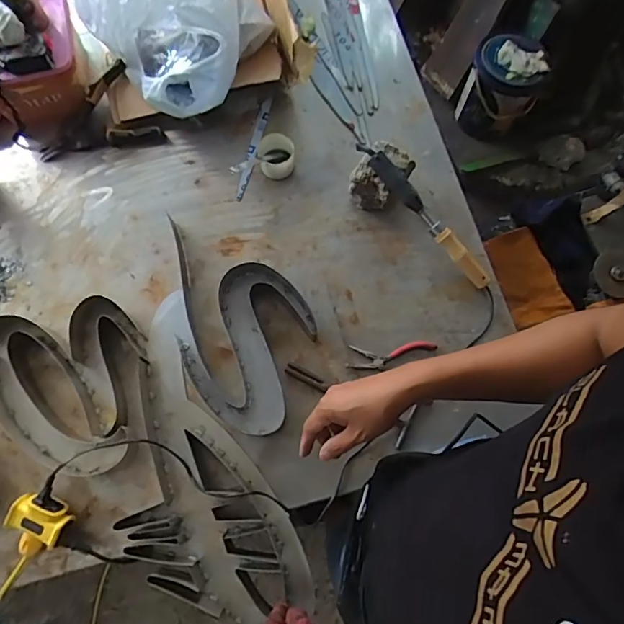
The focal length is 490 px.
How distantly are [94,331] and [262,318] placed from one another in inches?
11.23

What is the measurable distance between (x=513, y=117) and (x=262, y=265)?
4.170 ft

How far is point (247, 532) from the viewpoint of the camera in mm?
751

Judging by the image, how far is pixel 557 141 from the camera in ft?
5.859

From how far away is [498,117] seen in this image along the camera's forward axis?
164.3cm

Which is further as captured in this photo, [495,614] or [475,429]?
[475,429]

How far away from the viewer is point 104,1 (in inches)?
32.87

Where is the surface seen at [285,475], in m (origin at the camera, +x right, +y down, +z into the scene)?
(-0.042, 0.262, 0.789)

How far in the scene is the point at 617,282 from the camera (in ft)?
3.219

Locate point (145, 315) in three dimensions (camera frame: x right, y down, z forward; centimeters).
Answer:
(-29.3, 0.7, 86.7)

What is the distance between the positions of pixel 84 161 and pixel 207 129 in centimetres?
24.7

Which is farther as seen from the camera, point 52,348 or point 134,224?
point 134,224

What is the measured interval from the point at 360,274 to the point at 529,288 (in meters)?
0.422

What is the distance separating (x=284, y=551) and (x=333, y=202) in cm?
60.6

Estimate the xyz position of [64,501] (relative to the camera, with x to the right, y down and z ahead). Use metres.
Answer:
(-0.388, 0.296, 0.773)

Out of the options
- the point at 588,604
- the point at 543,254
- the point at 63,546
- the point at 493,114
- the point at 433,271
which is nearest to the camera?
the point at 588,604

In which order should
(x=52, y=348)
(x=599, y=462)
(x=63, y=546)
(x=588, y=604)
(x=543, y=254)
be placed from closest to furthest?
(x=588, y=604) → (x=599, y=462) → (x=63, y=546) → (x=52, y=348) → (x=543, y=254)

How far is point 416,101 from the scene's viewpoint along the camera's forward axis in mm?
1013

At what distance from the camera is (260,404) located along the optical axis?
2.703ft

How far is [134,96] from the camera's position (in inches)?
36.79

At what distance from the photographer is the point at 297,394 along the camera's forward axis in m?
0.826

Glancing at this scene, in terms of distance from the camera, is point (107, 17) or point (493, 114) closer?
point (107, 17)

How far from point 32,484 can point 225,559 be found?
326 millimetres
